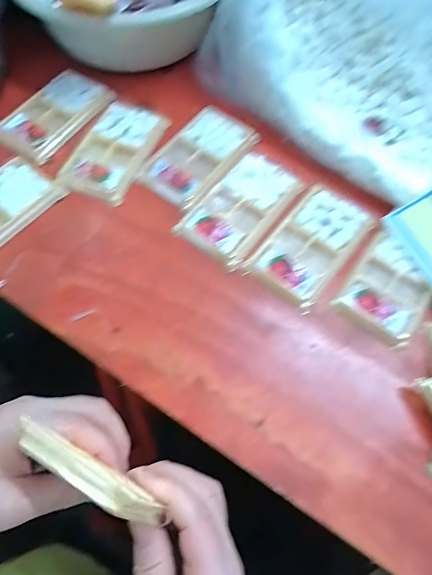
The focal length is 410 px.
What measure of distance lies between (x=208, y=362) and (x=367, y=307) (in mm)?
161

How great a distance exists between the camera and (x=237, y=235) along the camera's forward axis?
420mm

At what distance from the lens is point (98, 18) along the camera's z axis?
433mm

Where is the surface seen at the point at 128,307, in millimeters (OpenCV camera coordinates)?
(-85, 20, 391)

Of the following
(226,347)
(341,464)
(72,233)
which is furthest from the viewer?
(72,233)

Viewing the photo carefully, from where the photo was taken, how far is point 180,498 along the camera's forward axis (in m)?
0.237

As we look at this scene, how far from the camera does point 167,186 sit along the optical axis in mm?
448

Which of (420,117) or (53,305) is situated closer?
(53,305)

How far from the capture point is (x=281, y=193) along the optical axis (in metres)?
0.446

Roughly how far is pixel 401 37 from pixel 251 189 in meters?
0.265

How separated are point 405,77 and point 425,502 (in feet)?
1.530

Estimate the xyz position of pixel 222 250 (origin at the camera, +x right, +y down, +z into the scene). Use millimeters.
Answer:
(7, -38, 418)

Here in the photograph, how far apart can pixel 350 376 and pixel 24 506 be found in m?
0.274

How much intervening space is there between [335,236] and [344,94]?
0.670 ft

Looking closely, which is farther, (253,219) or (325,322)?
(253,219)

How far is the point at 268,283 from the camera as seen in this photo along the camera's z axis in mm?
403

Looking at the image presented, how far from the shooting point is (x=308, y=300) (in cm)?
39.5

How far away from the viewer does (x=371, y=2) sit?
18.69 inches

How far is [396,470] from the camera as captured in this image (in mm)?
337

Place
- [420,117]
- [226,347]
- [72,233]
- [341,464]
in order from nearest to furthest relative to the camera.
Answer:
[341,464]
[226,347]
[72,233]
[420,117]

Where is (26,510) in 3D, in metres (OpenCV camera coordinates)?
(-0.112, 0.132, 0.240)

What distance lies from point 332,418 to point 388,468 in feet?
0.191

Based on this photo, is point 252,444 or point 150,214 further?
point 150,214
